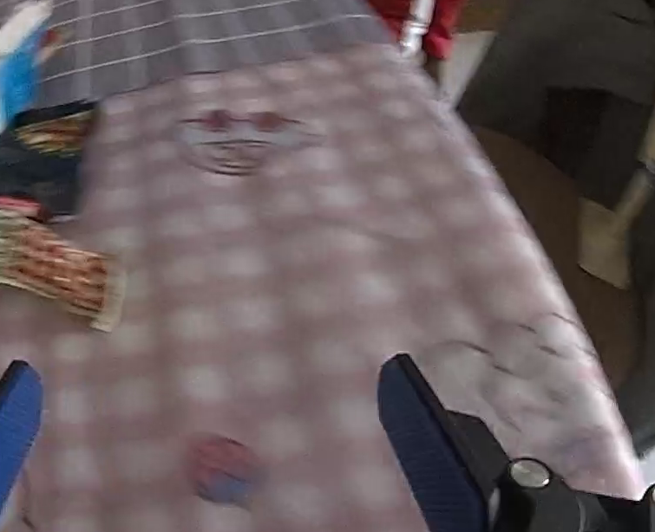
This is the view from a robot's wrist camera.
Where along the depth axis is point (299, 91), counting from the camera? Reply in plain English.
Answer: The estimated depth of point (299, 91) from the camera is 27.9cm.
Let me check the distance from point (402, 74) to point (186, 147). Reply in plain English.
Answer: Taking depth into account, point (402, 74) and point (186, 147) are 13.0cm apart.
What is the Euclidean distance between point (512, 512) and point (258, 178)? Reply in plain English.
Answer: The distance from point (512, 512) to point (258, 178) is 19.0cm.
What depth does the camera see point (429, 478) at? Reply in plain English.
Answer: In camera coordinates, point (429, 478) has a depth of 9.4cm.
